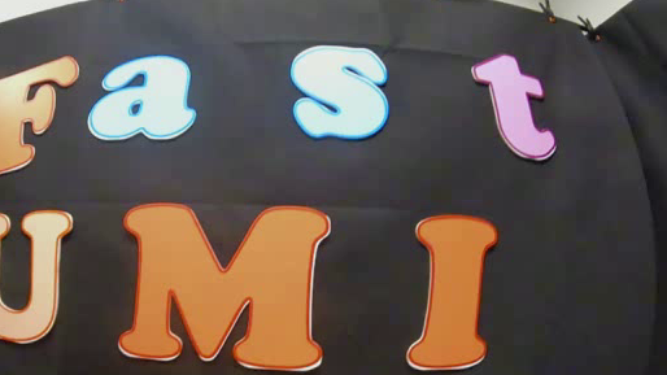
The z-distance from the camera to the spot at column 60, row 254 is 70.5 centimeters.
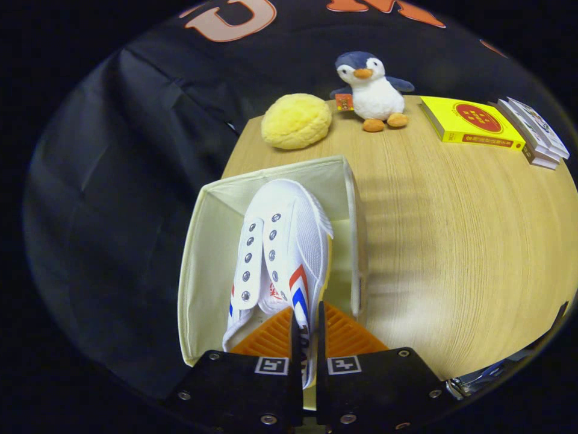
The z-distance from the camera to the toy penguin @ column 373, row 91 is 30.8 centimeters.
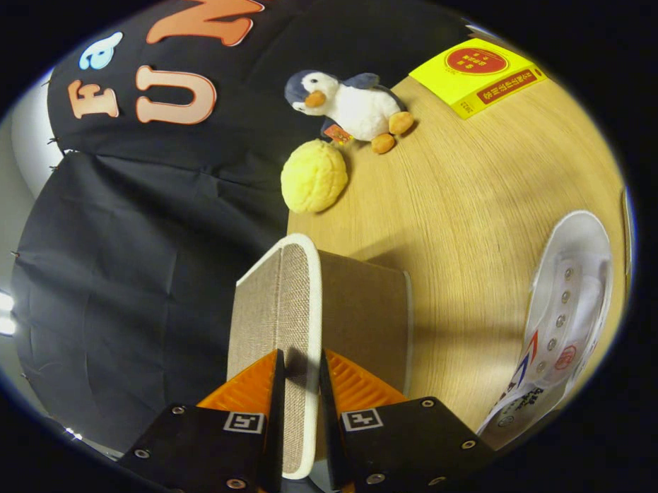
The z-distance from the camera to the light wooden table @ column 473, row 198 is 23.3 centimeters.
